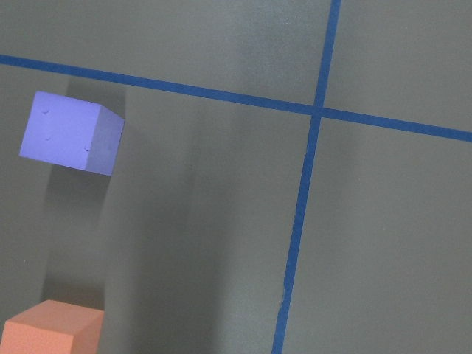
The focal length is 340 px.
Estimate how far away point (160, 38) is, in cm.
36.7
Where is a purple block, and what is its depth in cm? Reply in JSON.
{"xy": [72, 133], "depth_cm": 29.9}
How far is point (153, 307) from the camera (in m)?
0.347
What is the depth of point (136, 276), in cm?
34.9
